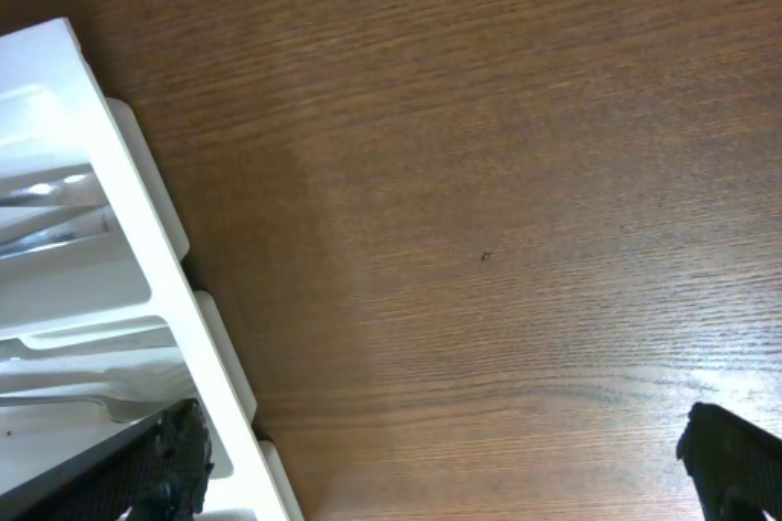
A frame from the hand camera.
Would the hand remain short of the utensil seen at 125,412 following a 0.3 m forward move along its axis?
No.
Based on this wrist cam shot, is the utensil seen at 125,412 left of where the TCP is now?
Yes.
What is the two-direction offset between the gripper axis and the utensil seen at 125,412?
0.196 m to the left / 0.146 m down.
